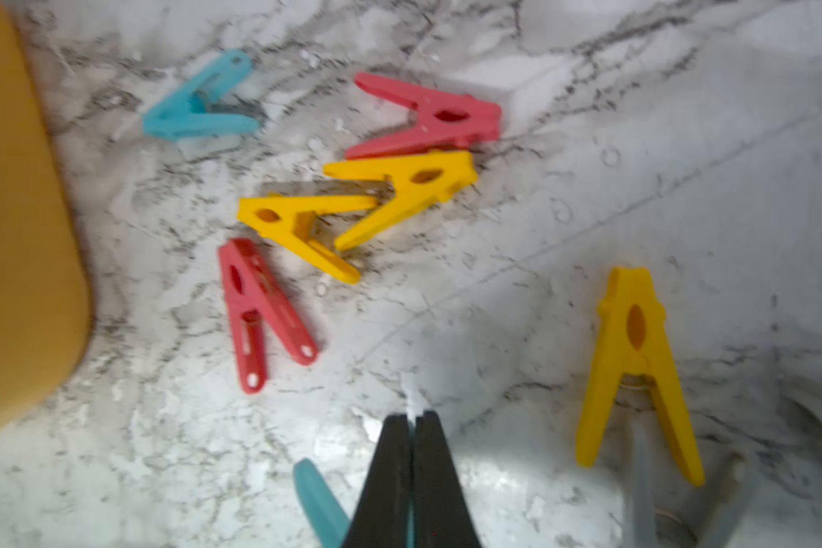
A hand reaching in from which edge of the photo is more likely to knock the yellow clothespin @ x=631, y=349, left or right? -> right
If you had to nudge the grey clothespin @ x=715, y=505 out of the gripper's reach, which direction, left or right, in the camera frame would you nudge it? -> right
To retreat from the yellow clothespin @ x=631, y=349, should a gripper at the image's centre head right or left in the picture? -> left
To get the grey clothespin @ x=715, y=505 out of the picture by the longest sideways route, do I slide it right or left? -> left
